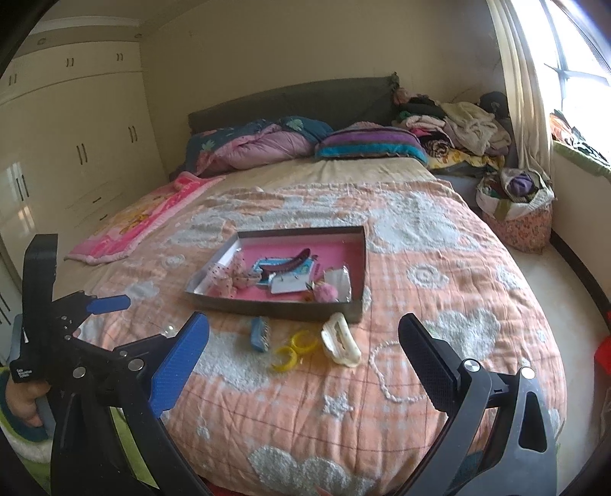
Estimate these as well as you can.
<question>What's the z-distance of the pink floor near <355, 247> from the camera? A rough figure will do.</question>
<answer>Estimated at 474 millimeters.</answer>
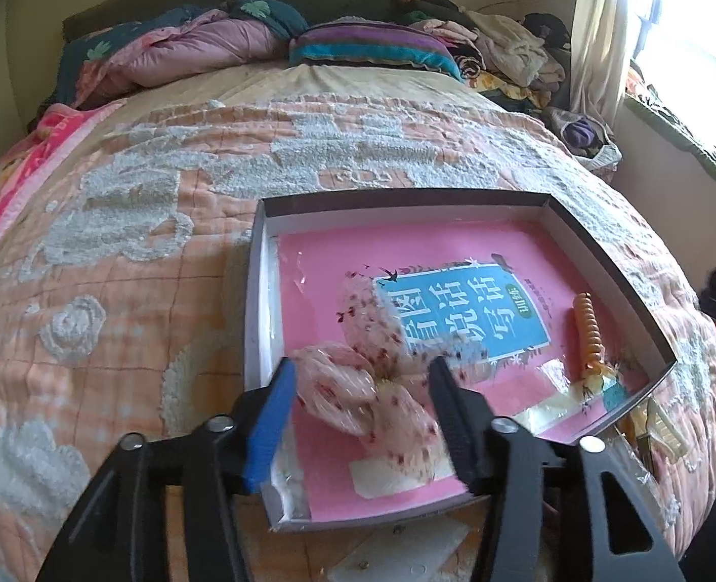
<question>What's the z-distance of the floral bow hair accessory near <375, 372> from the camera? A rough figure will do.</question>
<answer>Estimated at 158 millimeters.</answer>
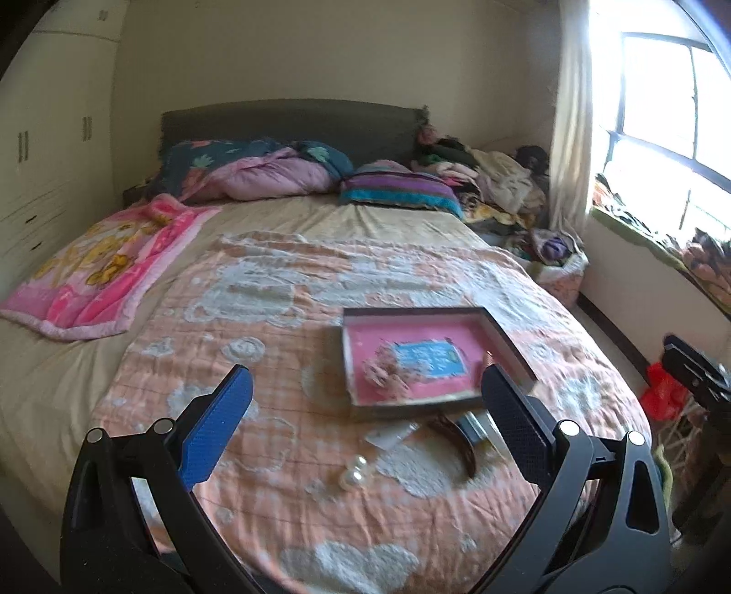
<question>What's the z-distance of the orange checked quilt near <293, 329> from the camera? A rough figure will do.</question>
<answer>Estimated at 508 millimeters.</answer>
